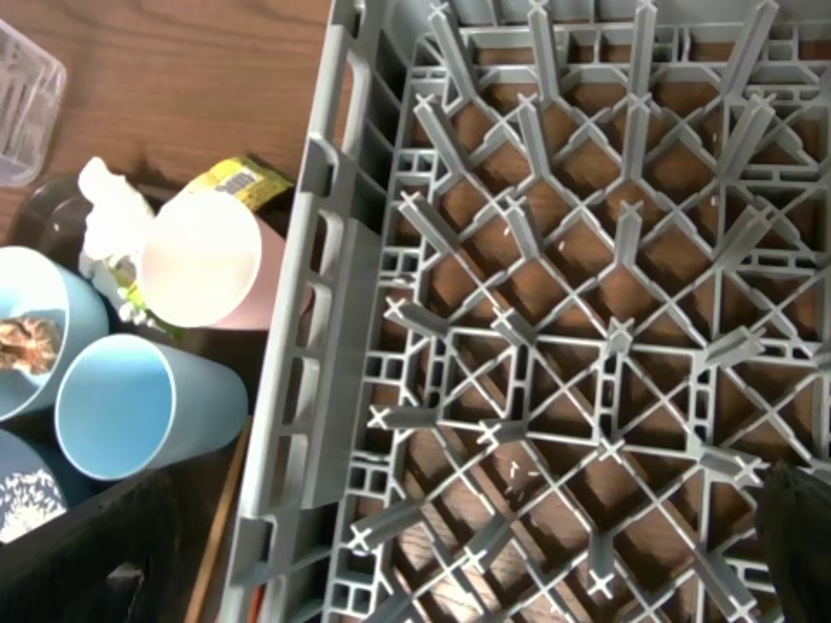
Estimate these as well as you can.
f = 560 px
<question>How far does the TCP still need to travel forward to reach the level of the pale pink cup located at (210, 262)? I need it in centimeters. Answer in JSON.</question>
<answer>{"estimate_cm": 22}</answer>
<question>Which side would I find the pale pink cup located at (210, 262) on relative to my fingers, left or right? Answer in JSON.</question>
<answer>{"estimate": "left"}</answer>
